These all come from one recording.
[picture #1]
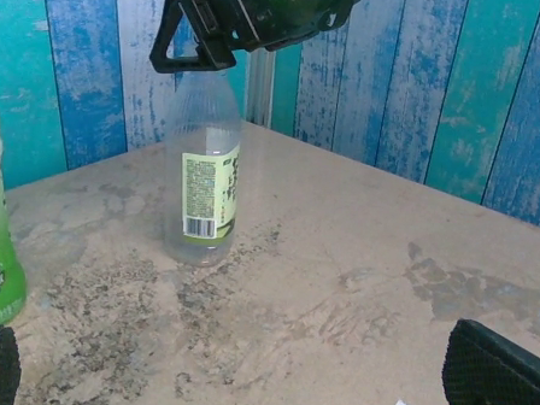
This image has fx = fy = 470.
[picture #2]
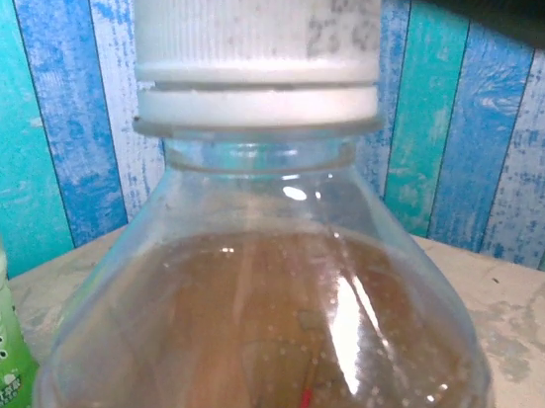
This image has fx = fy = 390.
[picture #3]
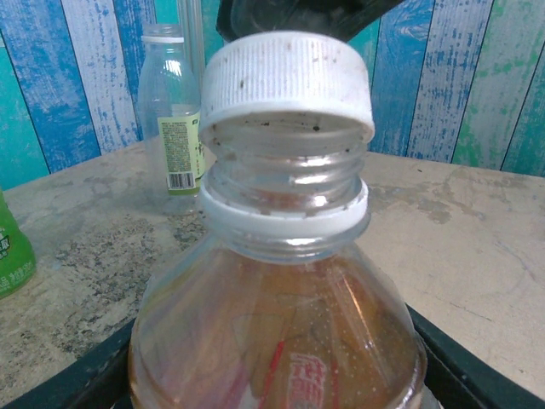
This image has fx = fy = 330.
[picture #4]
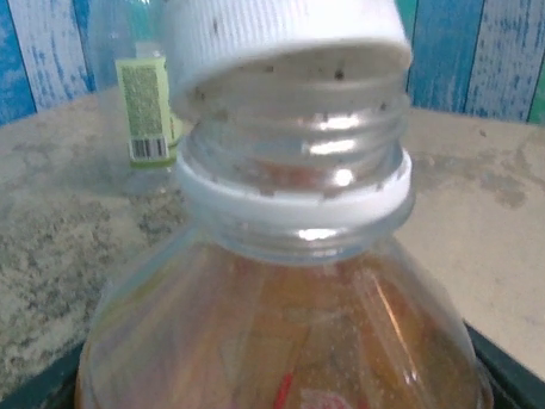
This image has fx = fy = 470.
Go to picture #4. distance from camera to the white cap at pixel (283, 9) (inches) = 2
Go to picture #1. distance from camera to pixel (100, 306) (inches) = 15
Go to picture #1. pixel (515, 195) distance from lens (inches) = 25
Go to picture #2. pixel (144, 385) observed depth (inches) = 2
